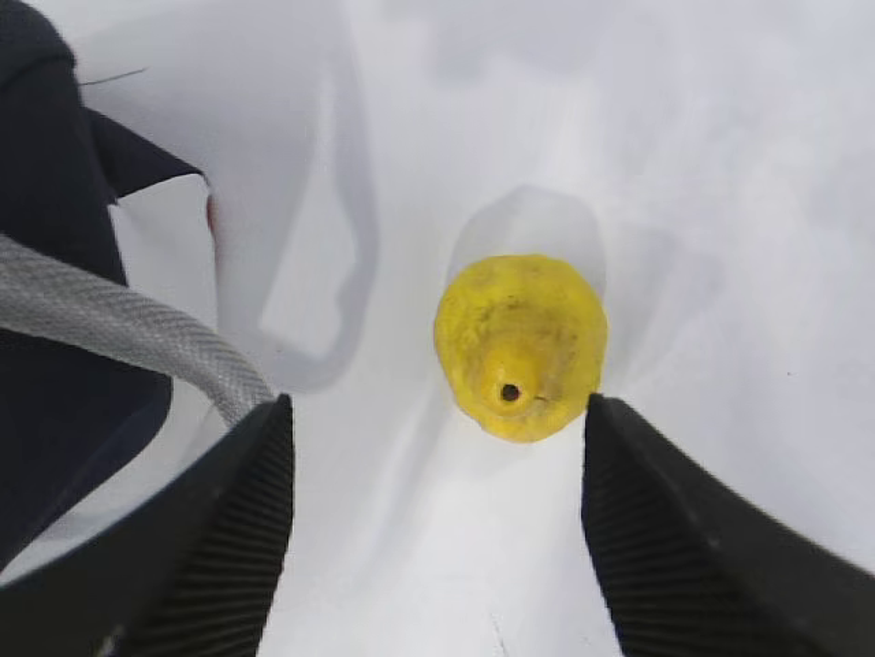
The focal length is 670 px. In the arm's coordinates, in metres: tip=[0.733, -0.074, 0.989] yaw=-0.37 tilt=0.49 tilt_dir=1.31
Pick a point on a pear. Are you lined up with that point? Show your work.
Pear: pixel (520, 346)
Spot straight below the gripper: (448, 393)
Gap right in the image ≈ 0.025 m
Gap up in the image ≈ 0.017 m
Image right, in the arm's axes = (cos(yaw), sin(yaw)) = (cos(-0.37), sin(-0.37)) = (0.932, -0.362)
Image up, in the arm's axes = (-sin(yaw), cos(yaw)) = (0.362, 0.932)
Move = gap right * image right + gap up * image up = 0.025 * (0.932, -0.362) + 0.017 * (0.362, 0.932) = (0.029, 0.007) m
Target = tip + move = (0.733, -0.074) + (0.029, 0.007) = (0.762, -0.067) m
Distance to move = sqrt(0.029^2 + 0.007^2) = 0.030 m
Lined up (within 0.02 m)? 0.030 >= 0.02, so no
